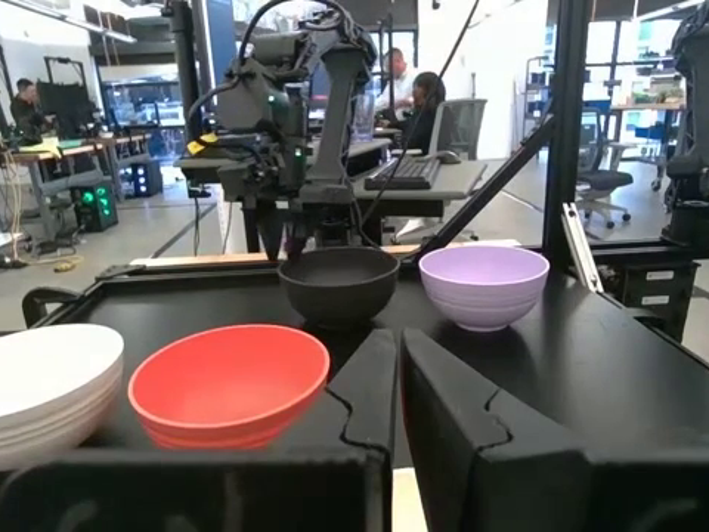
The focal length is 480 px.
### Which direction, right or left, would a robot push the white bowl at pixel 11,382 to get it to the black bowl at pixel 344,290?
Right.

### Which way — left or right — should the gripper slide to avoid the pale lavender bowl at pixel 486,303?
Left.

### Would the fingertips undershoot the black bowl at pixel 344,290 if the gripper advanced 58 cm?
No.

### To bring the white bowl at pixel 11,382 over to the black bowl at pixel 344,290, does the robot need to move it down or up in the image?
Up.

